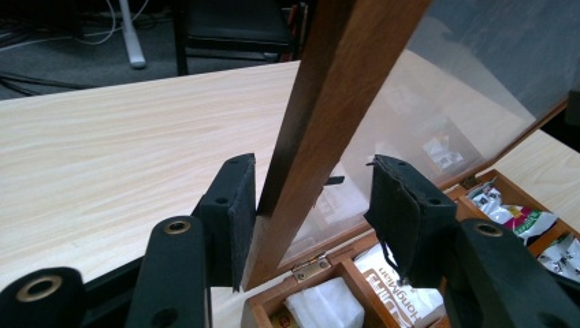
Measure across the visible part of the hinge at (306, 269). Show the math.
Real span: about 2.2 cm
Endpoints: (295, 275), (327, 259)
Apparent span = sqrt((327 - 295)^2 + (275 - 259)^2) = 36 px
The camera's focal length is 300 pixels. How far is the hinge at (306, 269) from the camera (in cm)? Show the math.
Distance from the camera = focal length * real span / apparent span = 300 * 2.2 / 36 = 18.3 cm
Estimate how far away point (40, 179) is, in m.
0.246
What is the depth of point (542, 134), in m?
0.450
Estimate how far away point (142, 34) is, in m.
1.624
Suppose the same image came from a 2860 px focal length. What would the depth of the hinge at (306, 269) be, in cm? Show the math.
Distance from the camera = focal length * real span / apparent span = 2860 * 2.2 / 36 = 174.8 cm
